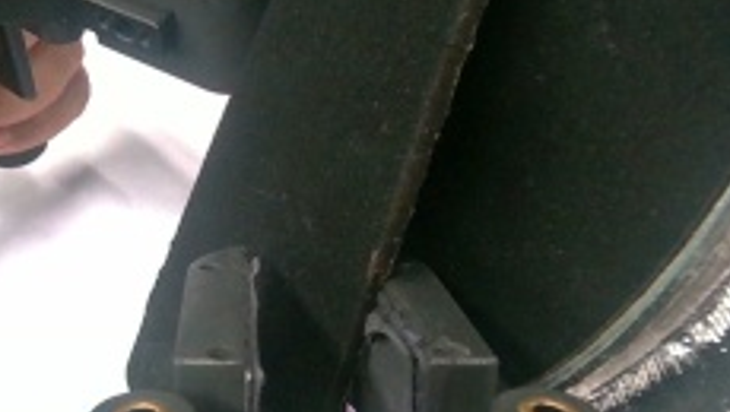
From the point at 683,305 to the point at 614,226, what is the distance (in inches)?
0.55

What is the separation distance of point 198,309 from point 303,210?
22mm

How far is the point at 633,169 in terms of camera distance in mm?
102

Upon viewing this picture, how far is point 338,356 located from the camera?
0.286ft

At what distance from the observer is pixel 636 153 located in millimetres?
102

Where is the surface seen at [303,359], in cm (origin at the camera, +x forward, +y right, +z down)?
(9.1, -0.8, 2.1)

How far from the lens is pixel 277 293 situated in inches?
3.79

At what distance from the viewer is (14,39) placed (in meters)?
0.144

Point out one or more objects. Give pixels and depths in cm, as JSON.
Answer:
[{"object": "stand leg", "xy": [338, 169], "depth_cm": 9.2}]

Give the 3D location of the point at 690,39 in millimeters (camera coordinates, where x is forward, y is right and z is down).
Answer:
(97, 40, -21)

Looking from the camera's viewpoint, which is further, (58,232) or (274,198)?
(58,232)

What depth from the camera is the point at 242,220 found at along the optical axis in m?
0.106

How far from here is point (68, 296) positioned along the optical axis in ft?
0.694

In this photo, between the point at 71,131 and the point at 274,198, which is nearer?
the point at 274,198

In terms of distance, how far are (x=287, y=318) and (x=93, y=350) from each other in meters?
0.122

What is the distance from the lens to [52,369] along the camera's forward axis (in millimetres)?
192

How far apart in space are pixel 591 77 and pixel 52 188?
21.9cm

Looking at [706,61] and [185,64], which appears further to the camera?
[185,64]
